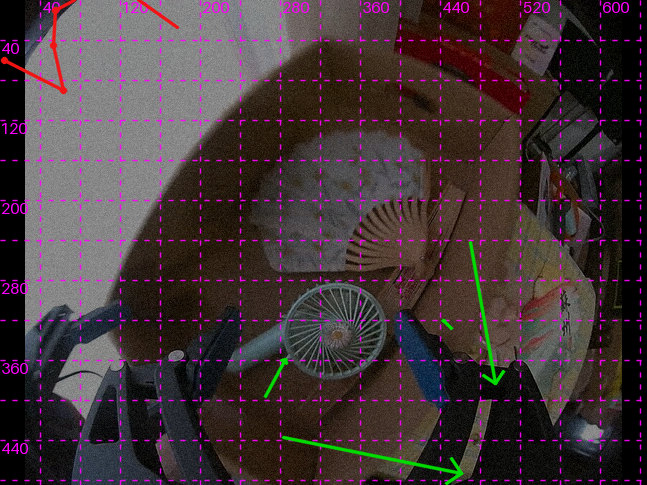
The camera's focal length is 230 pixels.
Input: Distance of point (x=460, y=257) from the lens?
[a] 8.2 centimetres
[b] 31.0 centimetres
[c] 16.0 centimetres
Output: c
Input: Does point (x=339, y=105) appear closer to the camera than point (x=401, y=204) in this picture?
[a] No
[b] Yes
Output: a
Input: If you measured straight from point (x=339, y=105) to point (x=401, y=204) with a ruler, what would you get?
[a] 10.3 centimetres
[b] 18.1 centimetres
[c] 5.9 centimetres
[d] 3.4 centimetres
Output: b
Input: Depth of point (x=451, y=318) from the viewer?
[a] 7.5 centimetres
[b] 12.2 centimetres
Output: b
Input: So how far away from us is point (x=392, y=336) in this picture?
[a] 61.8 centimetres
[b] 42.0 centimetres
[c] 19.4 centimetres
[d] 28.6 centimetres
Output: c
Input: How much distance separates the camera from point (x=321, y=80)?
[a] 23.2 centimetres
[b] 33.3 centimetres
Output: a
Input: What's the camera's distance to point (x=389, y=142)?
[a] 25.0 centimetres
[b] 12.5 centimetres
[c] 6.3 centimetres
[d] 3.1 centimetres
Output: a
